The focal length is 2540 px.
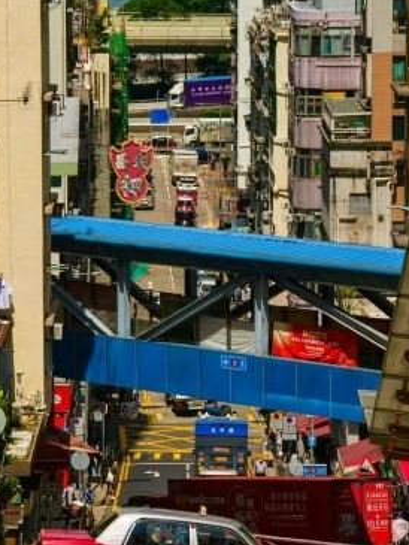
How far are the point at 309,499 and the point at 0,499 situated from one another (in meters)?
9.00

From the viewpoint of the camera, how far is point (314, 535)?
44.7m

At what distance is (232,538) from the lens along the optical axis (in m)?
27.9

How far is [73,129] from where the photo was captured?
72295 millimetres

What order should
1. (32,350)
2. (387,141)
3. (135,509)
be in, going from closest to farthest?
1. (135,509)
2. (32,350)
3. (387,141)

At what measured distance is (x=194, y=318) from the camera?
55.4 metres

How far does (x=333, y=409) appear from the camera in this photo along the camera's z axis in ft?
173

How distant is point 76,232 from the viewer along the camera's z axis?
55.8 metres

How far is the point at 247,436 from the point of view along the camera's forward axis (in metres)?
70.2

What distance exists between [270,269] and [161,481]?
17.6 metres

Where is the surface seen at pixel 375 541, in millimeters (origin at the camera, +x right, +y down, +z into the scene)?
(3051, 4799, 45390)

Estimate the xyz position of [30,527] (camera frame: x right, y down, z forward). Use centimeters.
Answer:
(-312, 459, 4550)

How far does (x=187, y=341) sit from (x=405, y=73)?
15.1 metres

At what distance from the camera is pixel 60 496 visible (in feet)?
179

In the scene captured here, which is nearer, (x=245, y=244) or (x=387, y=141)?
(x=245, y=244)

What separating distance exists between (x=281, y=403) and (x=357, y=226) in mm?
25980

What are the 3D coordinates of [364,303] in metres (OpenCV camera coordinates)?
(4.37, 0.85, 69.21)

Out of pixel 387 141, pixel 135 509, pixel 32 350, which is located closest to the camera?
pixel 135 509

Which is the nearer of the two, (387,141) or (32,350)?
(32,350)

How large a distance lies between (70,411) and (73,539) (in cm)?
3281

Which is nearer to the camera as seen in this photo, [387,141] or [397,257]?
[397,257]

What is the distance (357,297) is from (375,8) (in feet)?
47.6

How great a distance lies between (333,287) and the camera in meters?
59.1
